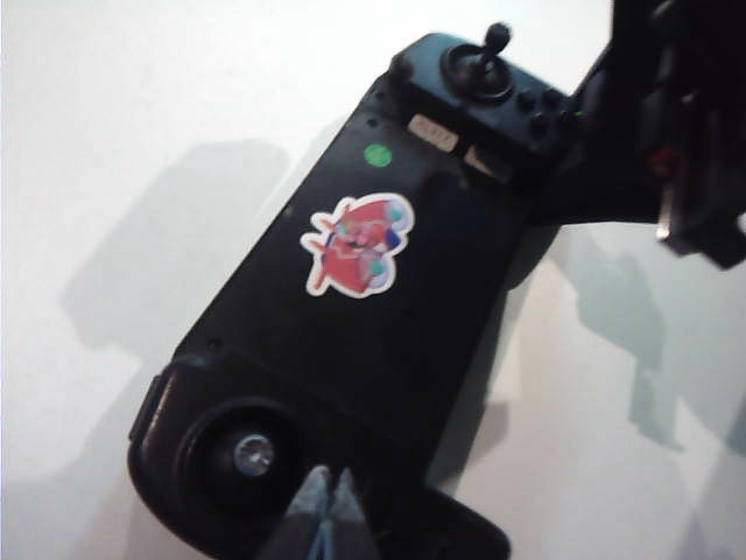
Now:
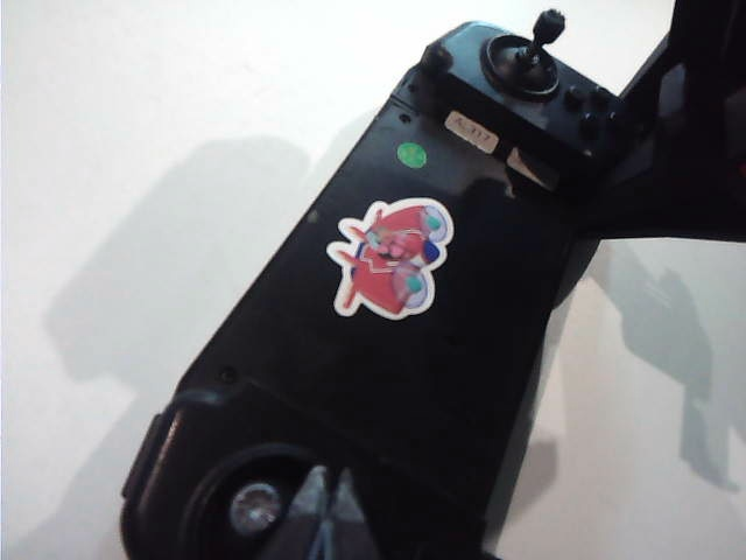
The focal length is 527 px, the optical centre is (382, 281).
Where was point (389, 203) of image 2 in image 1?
[356, 198]
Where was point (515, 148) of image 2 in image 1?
[472, 147]
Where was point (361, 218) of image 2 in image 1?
[331, 212]
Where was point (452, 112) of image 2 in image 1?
[416, 116]
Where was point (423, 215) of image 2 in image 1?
[387, 208]
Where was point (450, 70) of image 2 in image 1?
[411, 79]
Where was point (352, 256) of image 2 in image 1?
[322, 244]
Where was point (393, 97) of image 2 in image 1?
[362, 104]
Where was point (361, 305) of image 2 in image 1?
[330, 286]
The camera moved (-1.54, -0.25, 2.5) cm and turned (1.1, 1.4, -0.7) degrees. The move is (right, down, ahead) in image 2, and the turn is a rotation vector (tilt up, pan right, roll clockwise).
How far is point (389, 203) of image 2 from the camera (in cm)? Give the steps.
Same point in image 1: (356, 198)
Lens distortion: small
With the camera's turn undone = (356, 198) rotated by (-1.1, -1.4, 0.7) degrees = (344, 208)
Parallax in x = 344 - 389 = -45 px
Pixels from centre = 344 - 382 = -38 px
Depth = (focal length × move right - pixels from centre × move ahead) / parallax = (527 × (-1.54) - (-38) × 2.5) / (-45) = (-811.58 - (-95)) / (-45) = -716.58 / (-45) = 15.9 cm
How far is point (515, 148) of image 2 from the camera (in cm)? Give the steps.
Same point in image 1: (472, 147)
Lens distortion: small
With the camera's turn undone = (472, 147) rotated by (-1.1, -1.4, 0.7) degrees = (460, 159)
Parallax in x = 460 - 515 = -55 px
Pixels from centre = 460 - 382 = 78 px
Depth = (focal length × move right - pixels from centre × move ahead) / parallax = (527 × (-1.54) - 78 × 2.5) / (-55) = (-811.58 - 195) / (-55) = -1006.58 / (-55) = 18.3 cm
